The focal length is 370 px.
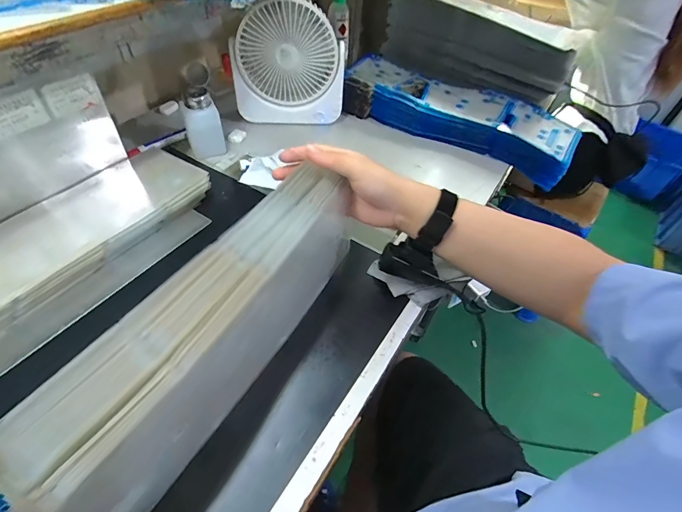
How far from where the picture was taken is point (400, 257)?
1.375ft

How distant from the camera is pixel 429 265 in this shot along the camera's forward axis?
16.69 inches

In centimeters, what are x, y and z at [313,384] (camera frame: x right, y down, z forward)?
(-2.8, 13.3, 37.9)

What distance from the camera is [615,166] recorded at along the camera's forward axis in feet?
4.111

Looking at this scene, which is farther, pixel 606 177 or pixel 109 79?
pixel 606 177

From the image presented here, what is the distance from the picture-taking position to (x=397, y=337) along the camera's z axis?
42.3 centimetres

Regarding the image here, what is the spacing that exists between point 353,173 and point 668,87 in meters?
1.272

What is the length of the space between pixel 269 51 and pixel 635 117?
1.148 m

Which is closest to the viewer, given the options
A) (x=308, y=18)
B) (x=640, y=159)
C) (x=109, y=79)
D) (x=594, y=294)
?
(x=594, y=294)

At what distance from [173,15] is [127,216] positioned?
435 mm

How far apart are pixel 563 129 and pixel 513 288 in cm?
44.1

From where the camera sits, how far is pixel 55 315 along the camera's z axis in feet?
1.373

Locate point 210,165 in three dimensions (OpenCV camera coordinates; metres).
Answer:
(-0.220, -0.152, 0.615)

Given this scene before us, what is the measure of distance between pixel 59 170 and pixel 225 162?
23.3cm

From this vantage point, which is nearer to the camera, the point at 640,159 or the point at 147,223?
the point at 147,223

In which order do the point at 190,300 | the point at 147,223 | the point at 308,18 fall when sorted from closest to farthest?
1. the point at 190,300
2. the point at 147,223
3. the point at 308,18

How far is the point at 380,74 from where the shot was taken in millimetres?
778

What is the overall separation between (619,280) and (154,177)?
0.584 m

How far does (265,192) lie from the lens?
0.584 meters

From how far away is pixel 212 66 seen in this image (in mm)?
824

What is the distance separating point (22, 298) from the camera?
401 millimetres

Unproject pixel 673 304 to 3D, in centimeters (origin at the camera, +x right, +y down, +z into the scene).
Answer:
(27.3, 4.0, 30.1)
